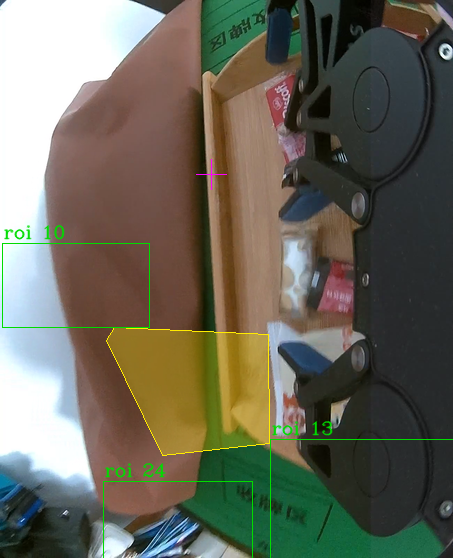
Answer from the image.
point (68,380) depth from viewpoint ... 60.3 centimetres
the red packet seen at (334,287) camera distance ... 15.8 centimetres
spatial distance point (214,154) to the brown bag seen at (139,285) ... 15.1 centimetres
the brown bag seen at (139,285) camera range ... 26.4 centimetres
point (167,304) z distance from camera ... 26.2 centimetres
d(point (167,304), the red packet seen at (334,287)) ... 16.7 centimetres
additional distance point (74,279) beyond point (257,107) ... 5.8 centimetres
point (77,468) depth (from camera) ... 57.7 centimetres
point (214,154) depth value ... 21.8 centimetres
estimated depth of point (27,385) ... 51.3 centimetres
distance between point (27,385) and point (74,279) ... 51.8 centimetres
